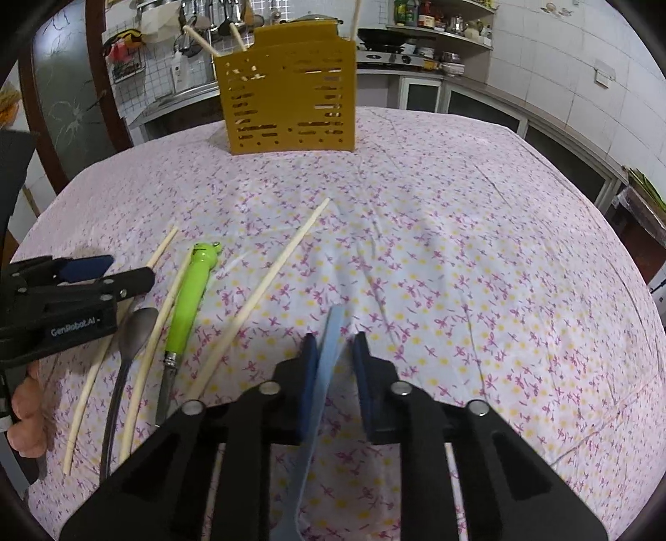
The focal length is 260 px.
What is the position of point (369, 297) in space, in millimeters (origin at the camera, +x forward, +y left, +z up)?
(143, -20, -13)

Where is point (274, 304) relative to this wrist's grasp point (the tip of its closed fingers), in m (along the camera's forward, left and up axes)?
(0.013, 0.034, 0.019)

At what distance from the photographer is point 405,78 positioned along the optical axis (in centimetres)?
96.1

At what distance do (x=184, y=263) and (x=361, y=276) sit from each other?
0.12m

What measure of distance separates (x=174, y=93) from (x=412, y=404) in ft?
5.06

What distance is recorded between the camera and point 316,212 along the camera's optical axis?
19.4cm

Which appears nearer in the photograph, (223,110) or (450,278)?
(450,278)

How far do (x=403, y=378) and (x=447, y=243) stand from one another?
10.2 centimetres

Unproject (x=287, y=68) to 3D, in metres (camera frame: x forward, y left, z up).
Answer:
(0.197, 0.048, 0.209)

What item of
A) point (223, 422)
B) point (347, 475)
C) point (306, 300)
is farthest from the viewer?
point (306, 300)

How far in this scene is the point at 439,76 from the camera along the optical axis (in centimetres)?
100.6

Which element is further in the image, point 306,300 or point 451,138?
point 451,138

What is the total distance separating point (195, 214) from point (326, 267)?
0.437ft

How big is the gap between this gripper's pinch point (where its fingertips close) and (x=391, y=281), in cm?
5.0

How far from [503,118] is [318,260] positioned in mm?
1324

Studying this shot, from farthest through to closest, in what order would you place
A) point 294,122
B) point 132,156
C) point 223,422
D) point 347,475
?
point 132,156, point 294,122, point 347,475, point 223,422

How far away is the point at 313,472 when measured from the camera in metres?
0.09

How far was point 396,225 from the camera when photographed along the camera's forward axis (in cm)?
18.3

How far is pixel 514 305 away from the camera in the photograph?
0.442ft

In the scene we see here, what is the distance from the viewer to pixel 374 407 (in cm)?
7.2

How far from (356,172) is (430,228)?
0.10 meters

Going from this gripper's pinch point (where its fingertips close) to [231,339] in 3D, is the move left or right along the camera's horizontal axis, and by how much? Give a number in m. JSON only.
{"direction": "left", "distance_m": 0.056}

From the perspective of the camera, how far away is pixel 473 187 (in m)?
0.22

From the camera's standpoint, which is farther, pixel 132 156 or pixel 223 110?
pixel 132 156

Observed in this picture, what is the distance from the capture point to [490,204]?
20.2 cm

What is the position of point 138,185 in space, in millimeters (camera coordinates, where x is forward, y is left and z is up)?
(249, 255, 115)

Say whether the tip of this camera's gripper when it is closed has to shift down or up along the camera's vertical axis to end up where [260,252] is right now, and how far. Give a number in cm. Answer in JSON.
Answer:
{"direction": "up", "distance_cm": 5.1}
